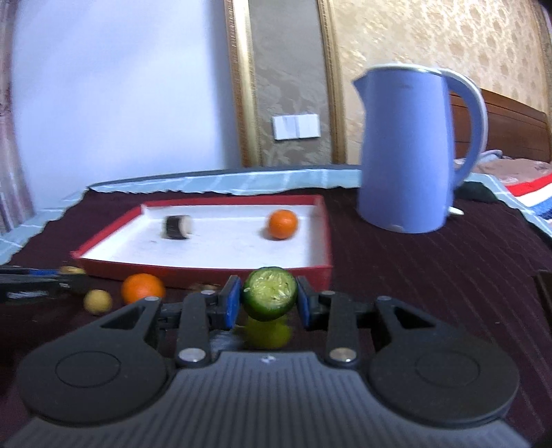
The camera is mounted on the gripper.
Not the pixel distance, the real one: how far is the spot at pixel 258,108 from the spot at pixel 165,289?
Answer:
Approx. 79.9 centimeters
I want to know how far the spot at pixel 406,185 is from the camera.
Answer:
Approx. 30.3 centimeters
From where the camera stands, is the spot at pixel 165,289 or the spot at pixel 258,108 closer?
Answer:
The spot at pixel 165,289
